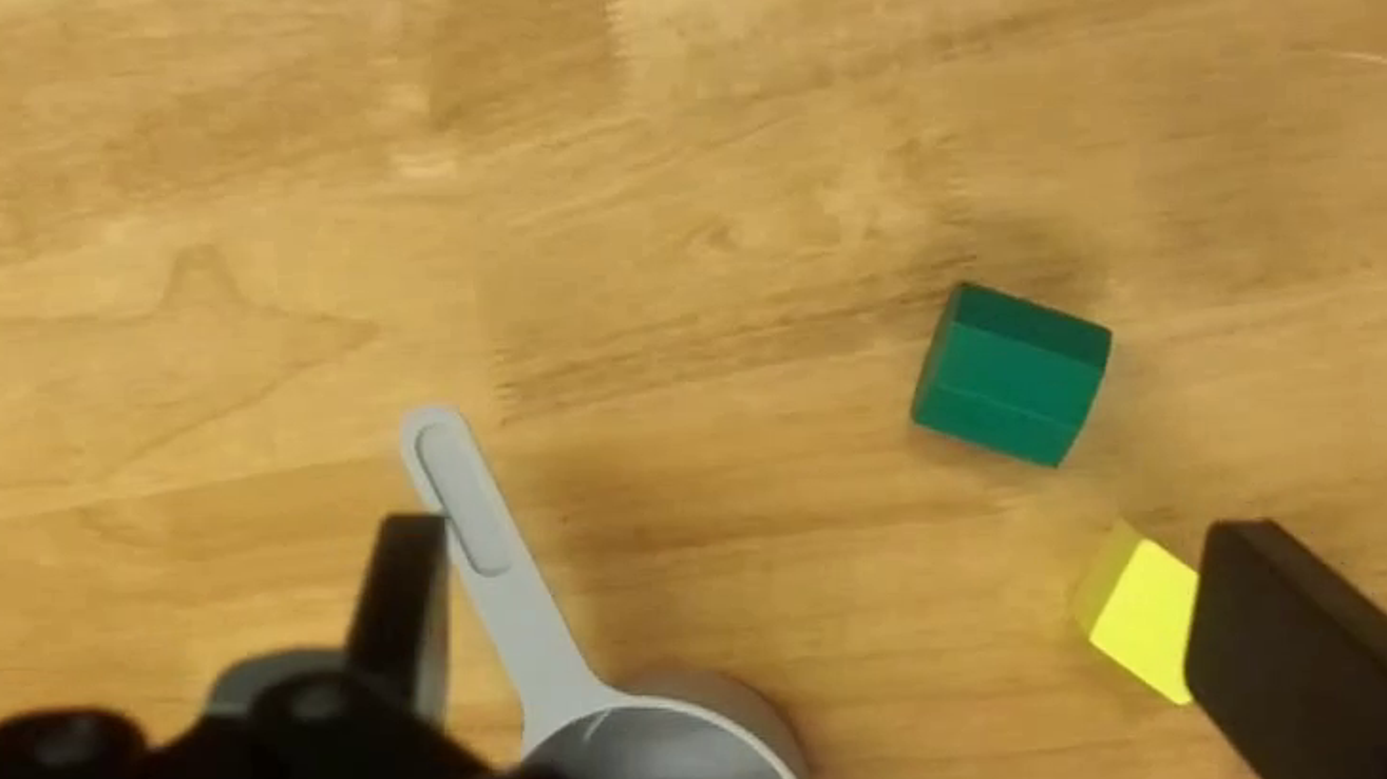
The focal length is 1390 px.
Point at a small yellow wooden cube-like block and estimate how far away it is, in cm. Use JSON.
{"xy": [1137, 584], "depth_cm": 33.4}
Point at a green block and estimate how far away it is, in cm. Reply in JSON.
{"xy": [1019, 356], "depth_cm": 33.2}
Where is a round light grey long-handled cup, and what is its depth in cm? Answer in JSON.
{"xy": [681, 751], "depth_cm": 39.3}
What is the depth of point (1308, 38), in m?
0.35
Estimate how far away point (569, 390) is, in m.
0.39
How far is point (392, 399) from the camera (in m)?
0.41
